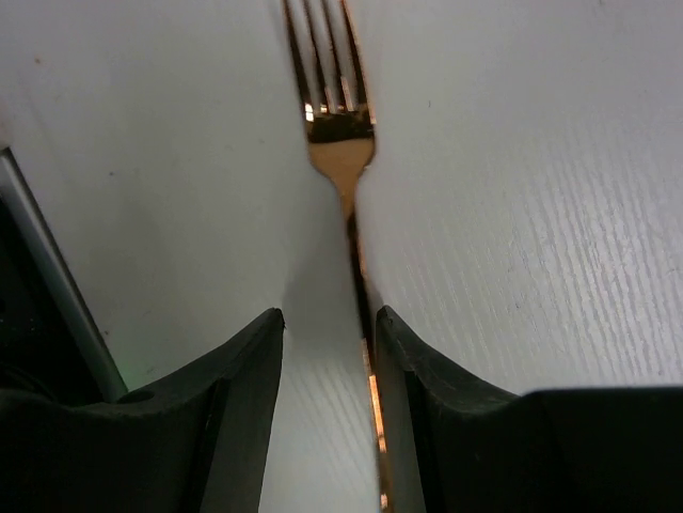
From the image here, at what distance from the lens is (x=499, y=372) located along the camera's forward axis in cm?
15.0

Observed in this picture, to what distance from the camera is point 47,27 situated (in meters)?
0.15

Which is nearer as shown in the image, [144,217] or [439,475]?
[439,475]

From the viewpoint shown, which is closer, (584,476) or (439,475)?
(584,476)

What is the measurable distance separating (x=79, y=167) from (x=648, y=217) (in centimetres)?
20.3

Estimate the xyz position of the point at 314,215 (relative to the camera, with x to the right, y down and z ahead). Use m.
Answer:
(-0.010, -0.016, 0.150)

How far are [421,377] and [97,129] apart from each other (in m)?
0.15

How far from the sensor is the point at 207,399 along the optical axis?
73 mm

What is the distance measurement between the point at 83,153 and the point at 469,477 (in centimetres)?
17.3

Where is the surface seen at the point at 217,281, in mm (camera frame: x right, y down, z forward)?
(-48, 8, 161)

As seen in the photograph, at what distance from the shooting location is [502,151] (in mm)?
136

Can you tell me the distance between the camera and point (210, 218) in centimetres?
15.7

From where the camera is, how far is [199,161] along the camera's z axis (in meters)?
0.15

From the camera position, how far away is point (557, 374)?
147 mm

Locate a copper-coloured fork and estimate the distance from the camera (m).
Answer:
(342, 134), 0.142 m

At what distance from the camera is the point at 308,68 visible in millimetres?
140

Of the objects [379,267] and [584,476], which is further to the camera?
[379,267]

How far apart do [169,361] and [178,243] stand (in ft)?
0.16
